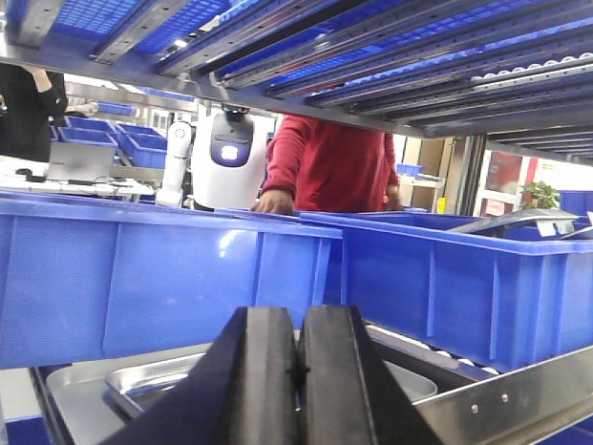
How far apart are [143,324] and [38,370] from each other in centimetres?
12.6

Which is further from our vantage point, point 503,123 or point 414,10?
point 503,123

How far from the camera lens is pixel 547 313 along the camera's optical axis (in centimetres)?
65.2

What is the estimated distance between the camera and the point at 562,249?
645 mm

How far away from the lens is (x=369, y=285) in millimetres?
835

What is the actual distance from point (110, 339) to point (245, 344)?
0.494 metres

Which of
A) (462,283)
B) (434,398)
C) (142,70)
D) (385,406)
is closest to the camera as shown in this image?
(385,406)

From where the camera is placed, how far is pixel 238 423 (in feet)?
0.279

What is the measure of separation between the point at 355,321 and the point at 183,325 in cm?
53.1

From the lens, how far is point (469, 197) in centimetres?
147.0

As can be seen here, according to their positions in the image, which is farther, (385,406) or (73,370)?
(73,370)

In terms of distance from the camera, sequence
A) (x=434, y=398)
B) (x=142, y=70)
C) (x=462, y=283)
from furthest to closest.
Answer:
(x=142, y=70) > (x=462, y=283) > (x=434, y=398)

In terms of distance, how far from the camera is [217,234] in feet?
2.074

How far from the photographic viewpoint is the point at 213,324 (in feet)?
2.096

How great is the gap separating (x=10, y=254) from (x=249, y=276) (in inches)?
11.89

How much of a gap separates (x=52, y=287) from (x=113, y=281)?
6.2 cm

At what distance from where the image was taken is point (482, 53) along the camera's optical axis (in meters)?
0.867

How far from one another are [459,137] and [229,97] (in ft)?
2.384

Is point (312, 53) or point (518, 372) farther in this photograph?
point (312, 53)

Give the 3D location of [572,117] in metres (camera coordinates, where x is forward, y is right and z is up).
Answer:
(1.080, 0.627, 0.239)

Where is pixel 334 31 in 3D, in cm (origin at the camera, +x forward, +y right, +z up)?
(80.6, 6.6, 33.2)

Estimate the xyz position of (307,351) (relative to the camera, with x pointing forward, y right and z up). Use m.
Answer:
(0.102, 0.002, -0.028)

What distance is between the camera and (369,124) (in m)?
1.293
